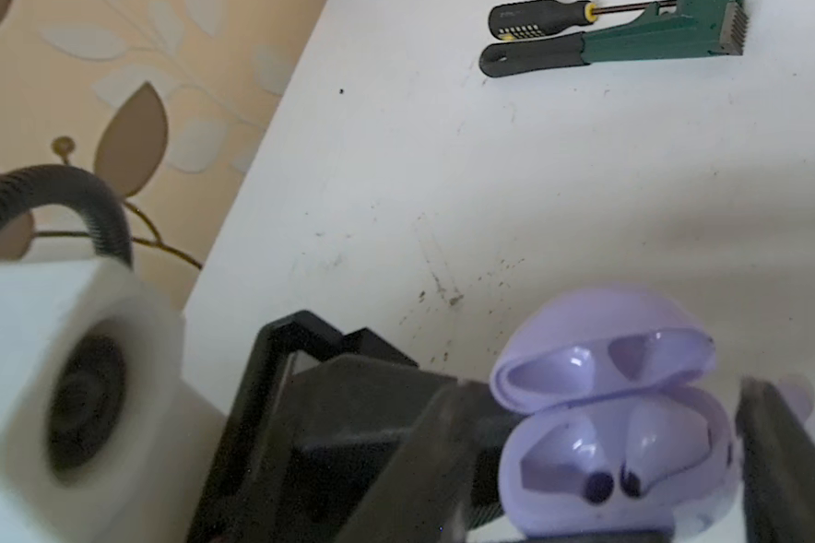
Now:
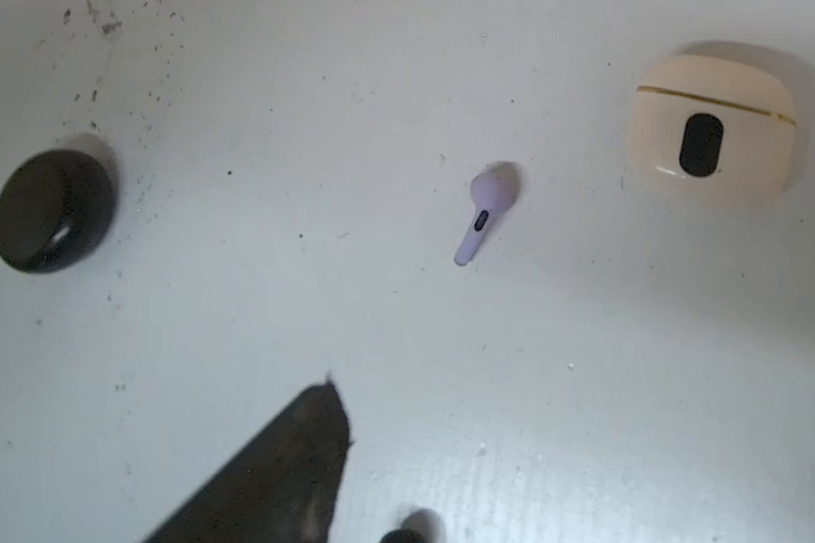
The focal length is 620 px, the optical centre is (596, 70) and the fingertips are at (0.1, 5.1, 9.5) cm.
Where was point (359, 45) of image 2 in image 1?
[650, 288]
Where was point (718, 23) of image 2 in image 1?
out of view
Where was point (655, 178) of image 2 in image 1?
out of view
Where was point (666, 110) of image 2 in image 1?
out of view
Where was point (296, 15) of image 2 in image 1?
[596, 271]
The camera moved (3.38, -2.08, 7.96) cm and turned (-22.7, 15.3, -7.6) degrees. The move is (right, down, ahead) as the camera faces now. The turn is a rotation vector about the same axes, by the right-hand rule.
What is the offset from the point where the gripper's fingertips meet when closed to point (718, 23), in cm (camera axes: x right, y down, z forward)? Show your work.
Match in image 1: out of view, so can't triangulate
Depth ≈ 22.8 cm
Right of the camera = (x − centre x) × depth ÷ focal length = (718 − 596) × 22.8 ÷ 620 = 4.5 cm
Down from the camera = (y − centre y) × depth ÷ focal length = (23 − 70) × 22.8 ÷ 620 = -1.7 cm
Offset = (right, down, depth) − fingertips = (4.5, -1.7, 22.8) − (0.1, 5.1, 9.5) = (4.4, -6.8, 13.3) cm
Between the fingers? no
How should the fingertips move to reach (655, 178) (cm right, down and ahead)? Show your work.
Match in image 1: out of view, so can't triangulate
Depth ≈ 20.3 cm
Right of the camera ≈ 2.0 cm
Down from the camera ≈ 3.3 cm
Offset = (right, down, depth) − fingertips = (2.0, 3.3, 20.3) − (0.1, 5.1, 9.5) = (1.9, -1.8, 10.8) cm
Between the fingers? no
